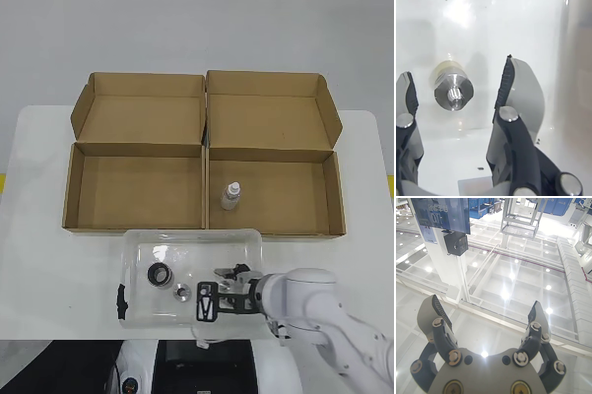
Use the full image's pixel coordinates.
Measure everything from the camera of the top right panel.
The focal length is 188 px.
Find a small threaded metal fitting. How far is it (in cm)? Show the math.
Pixel: (452, 89)
Edges: (434, 96), (467, 76)
Span in pixels = √((467 - 434)² + (96 - 76)²) = 39 px
Real span ≈ 2.4 cm
Distance from the camera = focal length · real span / span in pixels = 188 · 2.4 / 39 = 11.6 cm
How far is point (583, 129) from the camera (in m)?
0.152
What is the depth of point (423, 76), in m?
0.158
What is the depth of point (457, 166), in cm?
18.4
